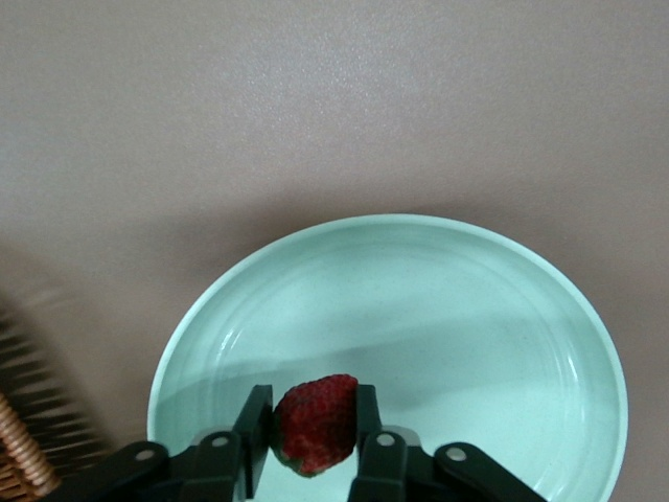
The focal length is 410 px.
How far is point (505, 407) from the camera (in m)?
0.183
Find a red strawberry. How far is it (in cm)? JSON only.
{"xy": [315, 415], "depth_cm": 13.7}
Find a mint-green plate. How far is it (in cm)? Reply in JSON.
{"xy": [482, 349], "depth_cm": 17.7}
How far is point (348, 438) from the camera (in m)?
0.138
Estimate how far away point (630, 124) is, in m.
0.160
